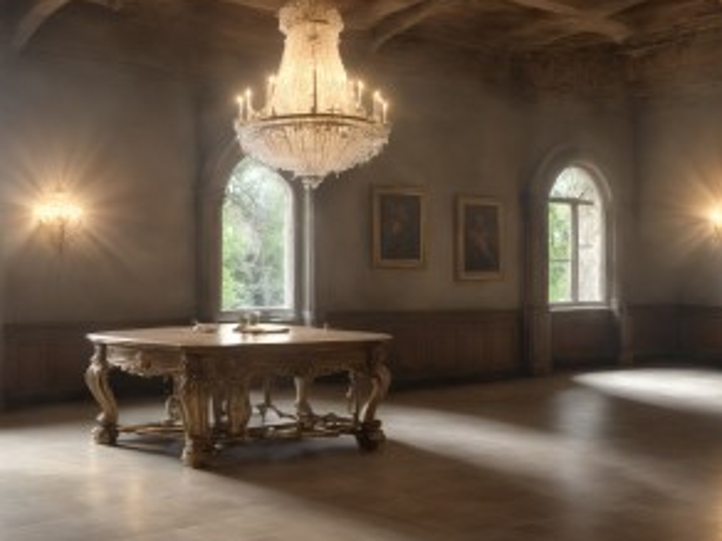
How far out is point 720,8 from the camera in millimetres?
10619

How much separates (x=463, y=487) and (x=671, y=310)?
849 cm

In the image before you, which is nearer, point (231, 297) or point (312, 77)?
point (312, 77)

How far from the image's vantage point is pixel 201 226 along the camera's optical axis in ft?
30.9

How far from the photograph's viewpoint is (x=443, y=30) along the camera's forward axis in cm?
1065

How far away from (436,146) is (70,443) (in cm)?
618

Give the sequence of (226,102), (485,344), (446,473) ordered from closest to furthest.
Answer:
(446,473)
(226,102)
(485,344)

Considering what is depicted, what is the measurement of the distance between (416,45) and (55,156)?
15.3 feet

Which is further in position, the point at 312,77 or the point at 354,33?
the point at 354,33

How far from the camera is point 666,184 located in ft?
42.0

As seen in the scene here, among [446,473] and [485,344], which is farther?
[485,344]

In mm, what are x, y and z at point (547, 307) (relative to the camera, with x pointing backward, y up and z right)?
(-11845, -497, 2439)

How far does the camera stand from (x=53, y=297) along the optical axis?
8.48 metres

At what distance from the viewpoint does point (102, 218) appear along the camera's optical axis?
874cm

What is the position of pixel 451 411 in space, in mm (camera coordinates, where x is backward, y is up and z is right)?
(-8658, -1387, 868)

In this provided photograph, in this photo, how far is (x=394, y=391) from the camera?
10.2 m

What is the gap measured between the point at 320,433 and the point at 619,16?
6.69 metres

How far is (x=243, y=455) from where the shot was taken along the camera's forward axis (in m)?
6.35

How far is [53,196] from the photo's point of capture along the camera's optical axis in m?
8.41

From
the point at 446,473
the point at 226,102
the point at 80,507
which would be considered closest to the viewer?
the point at 80,507

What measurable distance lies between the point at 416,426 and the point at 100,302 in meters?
3.50

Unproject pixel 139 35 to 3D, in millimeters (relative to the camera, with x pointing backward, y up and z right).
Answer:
(-9041, 2483, -2345)

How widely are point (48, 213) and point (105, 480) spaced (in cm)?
381
